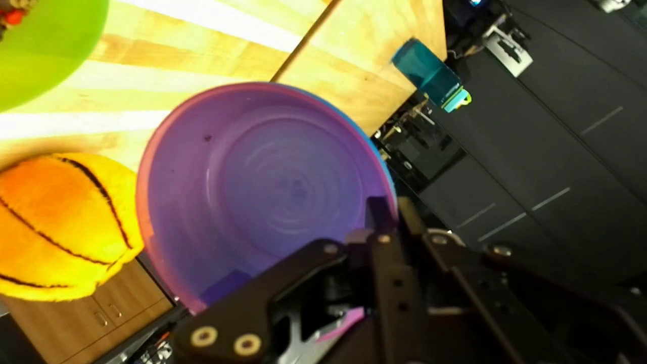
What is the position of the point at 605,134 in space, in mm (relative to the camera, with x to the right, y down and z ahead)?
(3223, -552, 4255)

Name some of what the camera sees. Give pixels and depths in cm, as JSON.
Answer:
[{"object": "green bowl", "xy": [50, 56], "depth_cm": 20.1}]

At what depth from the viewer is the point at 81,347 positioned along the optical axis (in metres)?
2.05

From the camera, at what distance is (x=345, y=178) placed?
19.0 cm

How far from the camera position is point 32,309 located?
2.00 meters

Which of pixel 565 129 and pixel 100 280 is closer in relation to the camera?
pixel 100 280

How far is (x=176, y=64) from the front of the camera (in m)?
0.34

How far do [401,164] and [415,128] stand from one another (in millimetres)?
656

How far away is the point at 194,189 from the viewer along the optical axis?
18.9 cm

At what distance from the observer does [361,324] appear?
0.296 ft

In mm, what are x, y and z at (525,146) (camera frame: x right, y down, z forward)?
(2583, -461, 4749)

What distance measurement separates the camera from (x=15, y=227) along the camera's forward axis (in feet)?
0.86

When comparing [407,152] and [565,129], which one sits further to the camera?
[407,152]

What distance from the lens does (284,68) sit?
1.733ft

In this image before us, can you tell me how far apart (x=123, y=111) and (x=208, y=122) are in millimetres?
213

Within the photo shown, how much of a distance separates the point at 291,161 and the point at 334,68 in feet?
1.76

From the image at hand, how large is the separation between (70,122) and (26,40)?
0.12 m

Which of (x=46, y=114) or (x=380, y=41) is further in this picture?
(x=380, y=41)
